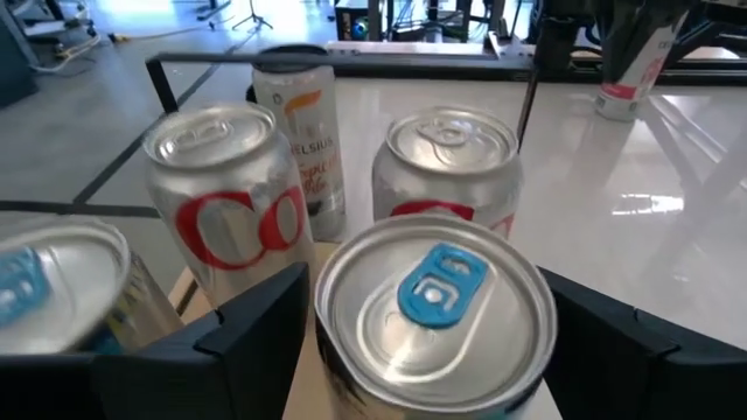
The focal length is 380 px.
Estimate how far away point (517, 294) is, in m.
0.080
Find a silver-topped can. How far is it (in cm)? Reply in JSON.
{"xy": [447, 165], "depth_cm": 14.6}
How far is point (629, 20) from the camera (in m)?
0.304
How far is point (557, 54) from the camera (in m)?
0.579
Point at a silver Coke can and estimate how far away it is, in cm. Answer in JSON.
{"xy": [224, 181], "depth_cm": 14.7}
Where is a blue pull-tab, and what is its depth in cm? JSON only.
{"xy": [25, 285], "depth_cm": 8.6}
